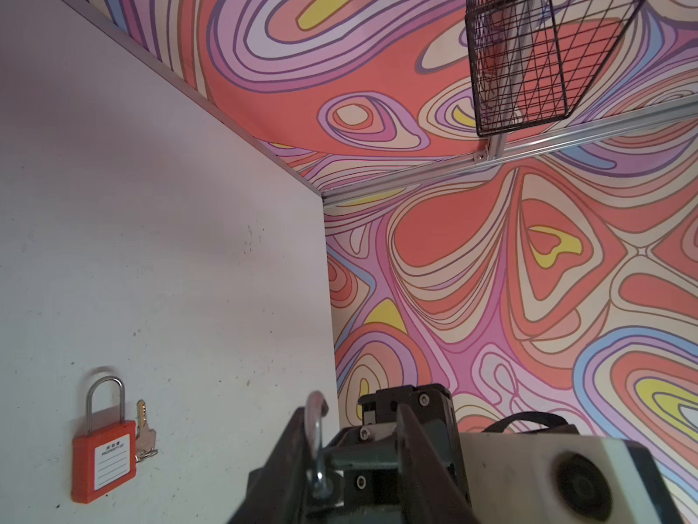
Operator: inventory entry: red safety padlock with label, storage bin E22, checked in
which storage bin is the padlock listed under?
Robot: bin E22
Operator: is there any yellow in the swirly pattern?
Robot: yes, there are yellow patches in the swirls.
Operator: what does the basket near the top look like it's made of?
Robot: dark metal wire
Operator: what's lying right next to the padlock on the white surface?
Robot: keys on a small ring
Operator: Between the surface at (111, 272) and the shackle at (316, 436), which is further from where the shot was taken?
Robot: The surface at (111, 272) is further away.
